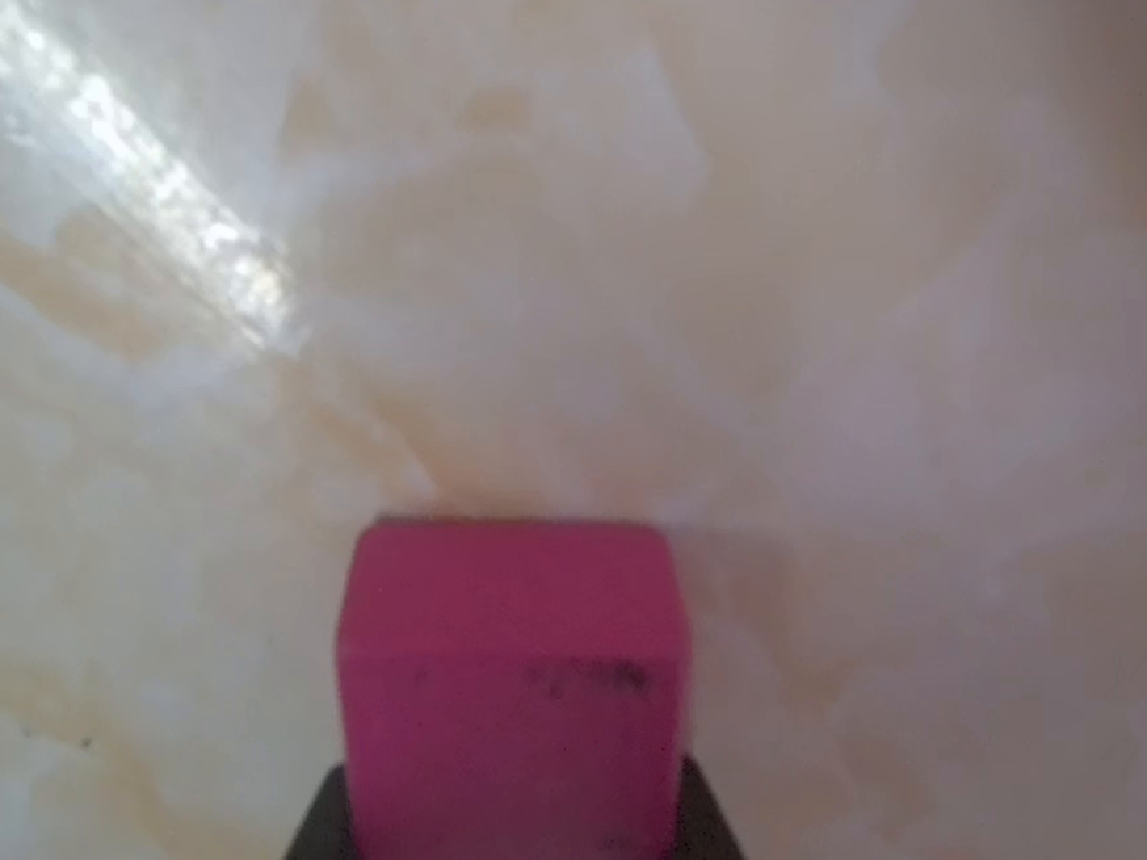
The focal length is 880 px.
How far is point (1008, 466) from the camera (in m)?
0.078
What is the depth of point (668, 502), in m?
0.081
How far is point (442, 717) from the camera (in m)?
0.072
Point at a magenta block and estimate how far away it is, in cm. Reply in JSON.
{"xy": [511, 629], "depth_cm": 7.2}
